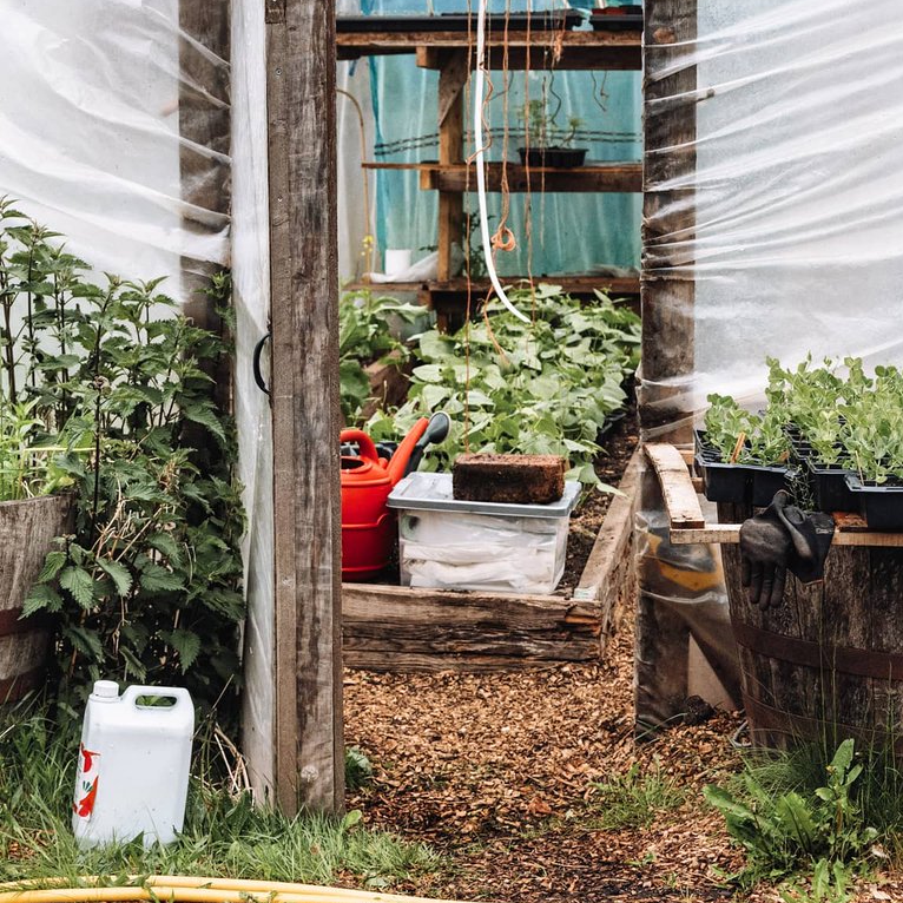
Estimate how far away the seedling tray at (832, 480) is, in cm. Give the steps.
Endpoints: (793, 432), (828, 514)
Actual size: about 19.2 cm
Size in pixels = sqrt((828 - 793)^2 + (514 - 432)^2) = 89 px
Focal length: about 1440 px
Distance = focal length * actual size / size in pixels = 1440 * 19.2 / 89 = 310.7 cm
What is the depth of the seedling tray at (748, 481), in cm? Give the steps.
Endpoints: (696, 448), (790, 485)
Actual size: about 22.8 cm
Size in pixels = sqrt((790 - 696)^2 + (485 - 448)^2) = 101 px
Distance = focal length * actual size / size in pixels = 1440 * 22.8 / 101 = 325.1 cm
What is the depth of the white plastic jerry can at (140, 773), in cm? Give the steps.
Endpoints: (108, 680), (108, 846)
Actual size: about 35.7 cm
Size in pixels = 846 - 680 = 166 px
Distance = focal length * actual size / size in pixels = 1440 * 35.7 / 166 = 309.7 cm
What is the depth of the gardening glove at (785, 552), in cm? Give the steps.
Endpoints: (777, 492), (777, 606)
Actual size: about 22.7 cm
Size in pixels = 606 - 492 = 114 px
Distance = focal length * actual size / size in pixels = 1440 * 22.7 / 114 = 286.7 cm
